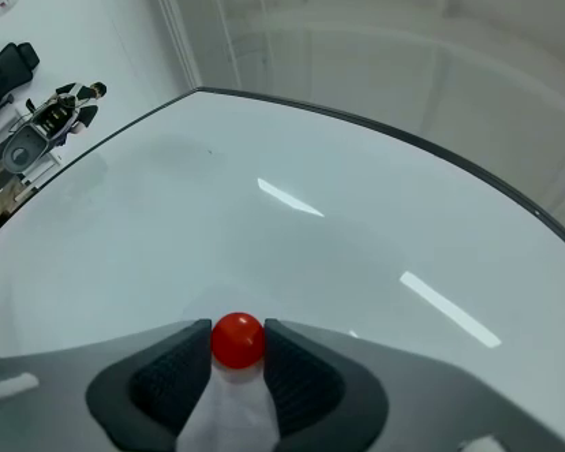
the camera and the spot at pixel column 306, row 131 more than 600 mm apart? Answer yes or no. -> No.
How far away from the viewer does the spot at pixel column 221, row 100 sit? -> 325 mm.
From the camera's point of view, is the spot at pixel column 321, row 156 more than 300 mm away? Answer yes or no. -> No.
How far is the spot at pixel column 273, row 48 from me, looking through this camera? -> 1714 mm.
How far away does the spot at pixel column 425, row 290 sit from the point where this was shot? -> 115 mm.
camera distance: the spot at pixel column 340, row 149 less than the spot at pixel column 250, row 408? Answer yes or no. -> No.
